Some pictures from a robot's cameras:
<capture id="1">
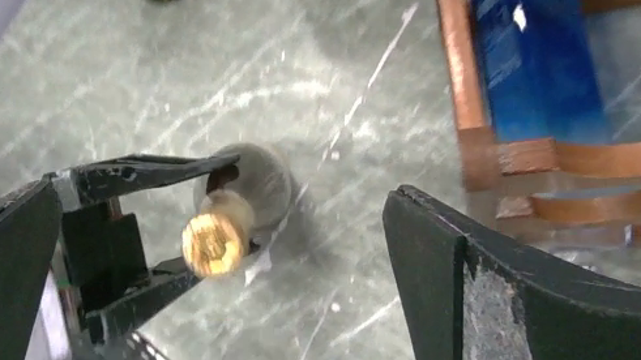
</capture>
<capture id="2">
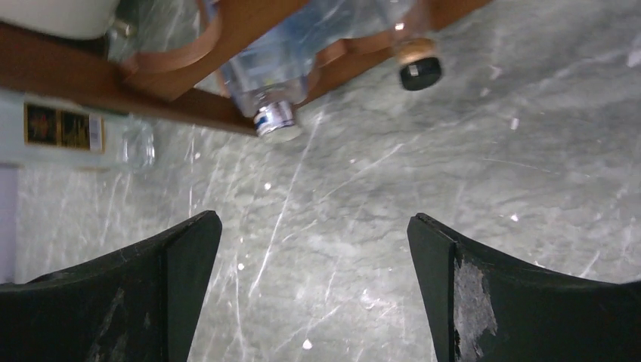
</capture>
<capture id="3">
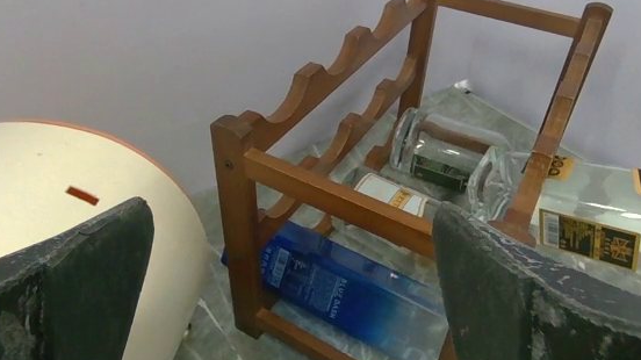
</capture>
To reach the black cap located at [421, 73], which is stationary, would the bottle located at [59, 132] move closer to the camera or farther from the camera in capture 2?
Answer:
closer
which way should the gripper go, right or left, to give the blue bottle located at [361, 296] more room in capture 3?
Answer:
left
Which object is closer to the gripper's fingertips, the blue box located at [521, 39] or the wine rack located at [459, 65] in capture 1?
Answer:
wine rack
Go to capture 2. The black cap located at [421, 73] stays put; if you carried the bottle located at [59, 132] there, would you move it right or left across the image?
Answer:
right
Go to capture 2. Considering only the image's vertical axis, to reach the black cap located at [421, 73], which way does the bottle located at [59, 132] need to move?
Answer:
up
